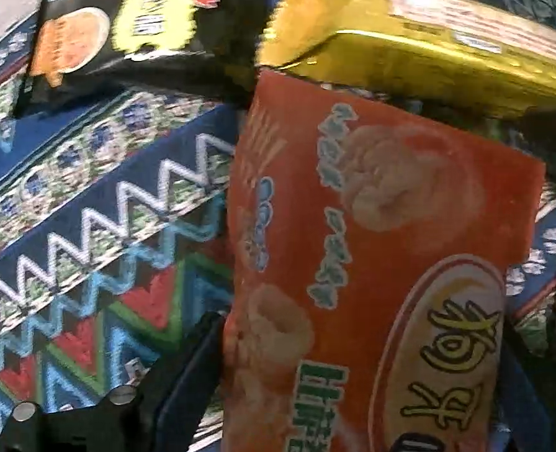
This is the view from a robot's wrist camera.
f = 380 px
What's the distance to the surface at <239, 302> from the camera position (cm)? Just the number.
9.6
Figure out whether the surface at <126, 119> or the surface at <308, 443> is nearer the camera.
surface at <308, 443>
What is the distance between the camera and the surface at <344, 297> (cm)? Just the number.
8.7
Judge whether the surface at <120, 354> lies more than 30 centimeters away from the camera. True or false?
false
